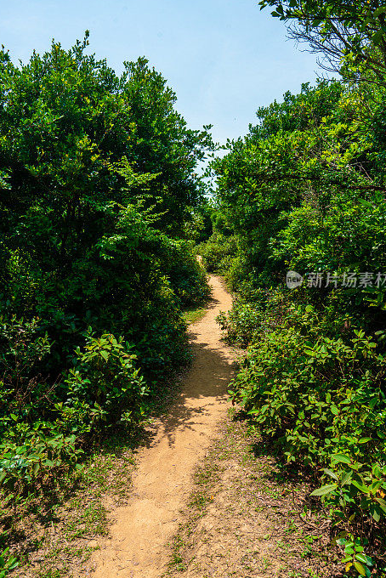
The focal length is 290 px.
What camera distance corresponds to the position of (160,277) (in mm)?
9948

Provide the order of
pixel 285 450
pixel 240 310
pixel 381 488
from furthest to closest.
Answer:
1. pixel 240 310
2. pixel 285 450
3. pixel 381 488

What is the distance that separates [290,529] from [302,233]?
6.94 metres

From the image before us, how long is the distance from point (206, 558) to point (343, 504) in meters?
1.79

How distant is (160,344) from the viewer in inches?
345

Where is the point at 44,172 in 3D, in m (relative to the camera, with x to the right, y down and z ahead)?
(-3.60, -2.83, 6.96)

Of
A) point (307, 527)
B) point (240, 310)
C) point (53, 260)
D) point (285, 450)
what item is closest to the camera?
point (307, 527)

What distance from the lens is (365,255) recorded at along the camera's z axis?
529cm

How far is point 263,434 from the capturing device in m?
5.56

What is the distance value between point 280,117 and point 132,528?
20911 mm

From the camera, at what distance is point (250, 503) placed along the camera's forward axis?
13.8 ft

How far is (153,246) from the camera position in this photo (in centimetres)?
806

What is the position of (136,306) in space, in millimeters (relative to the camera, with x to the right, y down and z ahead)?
(-1700, 508, 8746)

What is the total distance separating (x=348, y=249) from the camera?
5501 mm

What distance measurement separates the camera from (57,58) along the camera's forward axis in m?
7.57

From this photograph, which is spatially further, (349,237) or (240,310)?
(240,310)

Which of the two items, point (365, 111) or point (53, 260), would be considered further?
point (53, 260)

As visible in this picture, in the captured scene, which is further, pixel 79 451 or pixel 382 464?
pixel 79 451

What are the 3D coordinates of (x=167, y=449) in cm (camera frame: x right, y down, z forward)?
(-50, 309, 573)

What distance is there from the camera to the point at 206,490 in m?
4.66

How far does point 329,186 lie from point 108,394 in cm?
641

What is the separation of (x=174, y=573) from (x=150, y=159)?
912cm

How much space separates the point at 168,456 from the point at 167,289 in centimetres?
717
